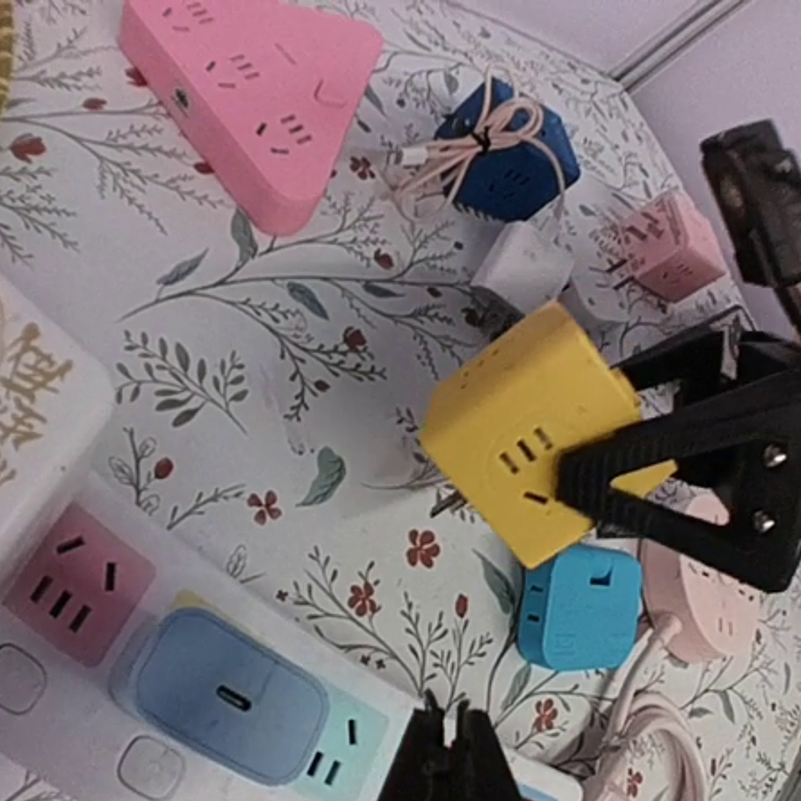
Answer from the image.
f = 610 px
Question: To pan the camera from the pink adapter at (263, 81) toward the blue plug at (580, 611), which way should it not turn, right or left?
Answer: left

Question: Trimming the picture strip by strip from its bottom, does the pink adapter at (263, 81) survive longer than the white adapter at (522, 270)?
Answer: yes

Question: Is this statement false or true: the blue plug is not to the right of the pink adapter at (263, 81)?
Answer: false

